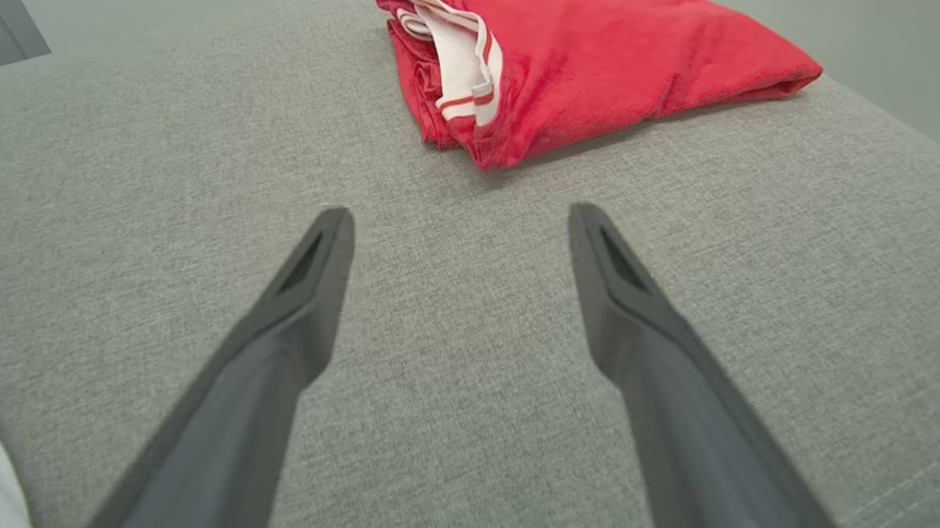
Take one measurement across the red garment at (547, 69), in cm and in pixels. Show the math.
Real span: about 22.6 cm
Edges: (397, 63), (811, 81)
Span in pixels = sqrt((811 - 397)^2 + (81 - 63)^2) = 414 px
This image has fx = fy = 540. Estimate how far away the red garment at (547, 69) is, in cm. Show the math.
Distance = focal length * real span / span in pixels = 540 * 22.6 / 414 = 29.5 cm
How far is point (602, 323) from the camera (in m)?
0.086
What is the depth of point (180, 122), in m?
0.297
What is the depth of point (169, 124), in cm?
29.7
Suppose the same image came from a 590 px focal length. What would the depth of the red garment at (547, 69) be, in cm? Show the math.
Distance = focal length * real span / span in pixels = 590 * 22.6 / 414 = 32.2 cm
